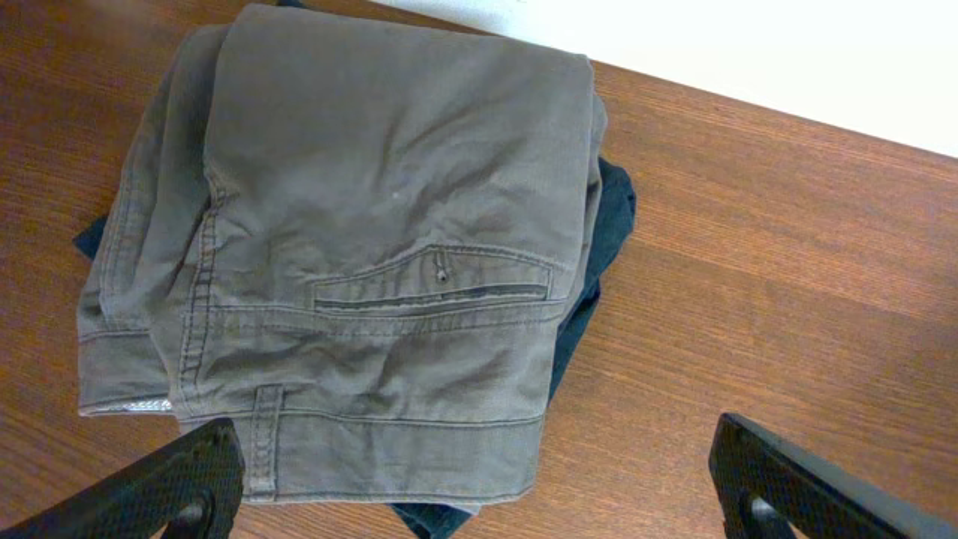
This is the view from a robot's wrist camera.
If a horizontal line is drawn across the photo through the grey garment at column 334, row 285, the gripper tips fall below it.
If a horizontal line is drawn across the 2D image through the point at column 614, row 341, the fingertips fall below it.
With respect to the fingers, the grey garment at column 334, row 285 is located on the left.
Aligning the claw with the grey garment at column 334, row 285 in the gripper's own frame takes 8 centimetres left and 5 centimetres down.
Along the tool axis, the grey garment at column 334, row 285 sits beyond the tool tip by 16 centimetres.
